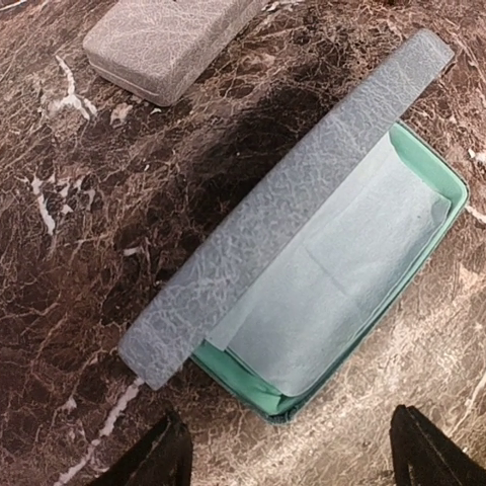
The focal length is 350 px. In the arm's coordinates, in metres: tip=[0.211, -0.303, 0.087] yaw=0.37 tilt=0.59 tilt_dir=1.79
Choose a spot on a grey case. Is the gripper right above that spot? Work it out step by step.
Grey case: at (149, 46)
Spot straight below the gripper: (277, 380)
Offset right in the picture ≈ -0.066 m
Offset up in the picture ≈ 0.164 m
Picture right, in the arm's axes = (cos(yaw), sin(yaw)) = (cos(0.37), sin(0.37)) = (0.932, 0.362)
Picture up, in the arm's axes = (-sin(yaw), cos(yaw)) = (-0.362, 0.932)
Move = offset right × picture right + offset up × picture up = -0.066 × (0.932, 0.362) + 0.164 × (-0.362, 0.932) = (-0.121, 0.129) m
Target = tip + move = (0.211, -0.303) + (-0.121, 0.129) = (0.090, -0.174) m
Length of the move = √((-0.121)² + 0.129²) = 0.177 m
Lined up (within 0.02 m)? 0.177 ≥ 0.02, so no
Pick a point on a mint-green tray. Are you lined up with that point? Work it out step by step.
Mint-green tray: at (259, 395)
Spot straight below the gripper: (277, 380)
Offset right in the picture ≈ -0.008 m
Offset up in the picture ≈ -0.008 m
Picture right, in the arm's axes = (cos(yaw), sin(yaw)) = (cos(0.37), sin(0.37)) = (0.932, 0.362)
Picture up, in the arm's axes = (-sin(yaw), cos(yaw)) = (-0.362, 0.932)
Move = offset right × picture right + offset up × picture up = -0.008 × (0.932, 0.362) + (-0.008) × (-0.362, 0.932) = (-0.005, -0.010) m
Target = tip + move = (0.211, -0.303) + (-0.005, -0.010) = (0.206, -0.313) m
Length of the move = √((-0.005)² + (-0.010)²) = 0.011 m
Lined up (within 0.02 m)? 0.011 < 0.02, so yes
